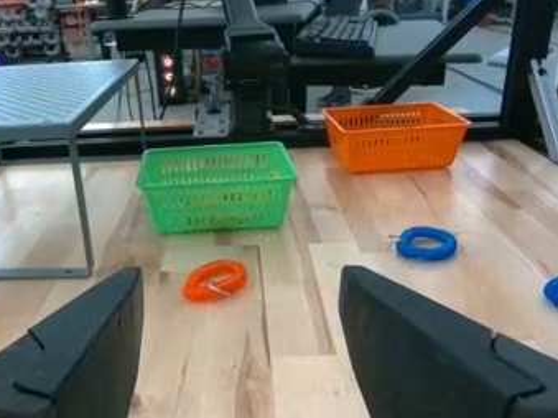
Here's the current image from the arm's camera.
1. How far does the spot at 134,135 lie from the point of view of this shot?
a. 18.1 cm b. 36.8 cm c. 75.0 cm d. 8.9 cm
c
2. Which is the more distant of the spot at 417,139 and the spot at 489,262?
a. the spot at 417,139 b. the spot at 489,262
a
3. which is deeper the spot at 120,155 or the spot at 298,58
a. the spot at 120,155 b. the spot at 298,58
b
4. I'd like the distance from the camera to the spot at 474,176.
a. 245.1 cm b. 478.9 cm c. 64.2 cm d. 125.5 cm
c
